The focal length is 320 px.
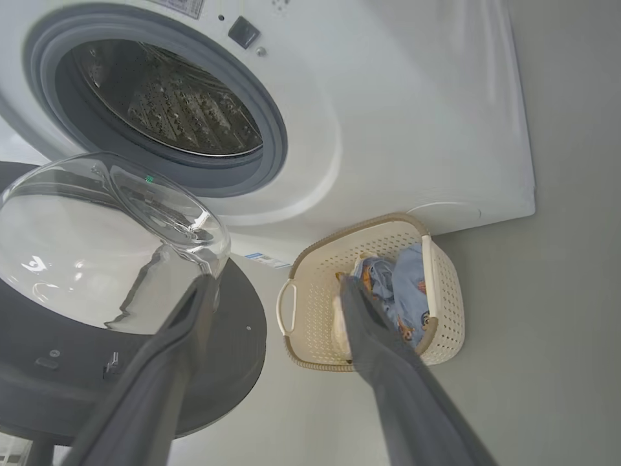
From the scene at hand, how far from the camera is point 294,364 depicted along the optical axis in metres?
0.68

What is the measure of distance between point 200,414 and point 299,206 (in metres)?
0.33

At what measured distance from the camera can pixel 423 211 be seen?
0.48 metres

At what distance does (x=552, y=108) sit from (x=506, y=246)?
0.763ft

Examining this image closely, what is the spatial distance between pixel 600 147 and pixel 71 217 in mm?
636

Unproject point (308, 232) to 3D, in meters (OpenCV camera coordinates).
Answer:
(-0.004, -0.001, 0.596)

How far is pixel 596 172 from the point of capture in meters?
0.45

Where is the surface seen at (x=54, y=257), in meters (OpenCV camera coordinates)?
(-0.210, 0.021, 0.236)

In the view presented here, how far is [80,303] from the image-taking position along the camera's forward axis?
0.24 metres

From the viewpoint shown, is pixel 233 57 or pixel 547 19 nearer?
pixel 233 57

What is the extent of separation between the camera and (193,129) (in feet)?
1.79

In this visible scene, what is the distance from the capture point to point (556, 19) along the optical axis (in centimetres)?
57.6

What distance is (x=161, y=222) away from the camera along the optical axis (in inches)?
11.75

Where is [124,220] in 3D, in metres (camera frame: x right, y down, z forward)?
(-0.171, -0.011, 0.275)

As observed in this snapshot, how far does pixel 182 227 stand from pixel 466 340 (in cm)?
42.0

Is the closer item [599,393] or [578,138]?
[599,393]

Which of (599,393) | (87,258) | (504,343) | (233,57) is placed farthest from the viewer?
(504,343)

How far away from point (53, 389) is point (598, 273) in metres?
0.56

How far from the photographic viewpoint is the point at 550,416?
1.265 feet

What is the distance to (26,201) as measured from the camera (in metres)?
0.24

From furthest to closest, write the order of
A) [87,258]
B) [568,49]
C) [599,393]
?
[568,49]
[599,393]
[87,258]

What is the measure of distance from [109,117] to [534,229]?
64.4 cm

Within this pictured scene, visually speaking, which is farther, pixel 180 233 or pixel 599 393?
pixel 599 393
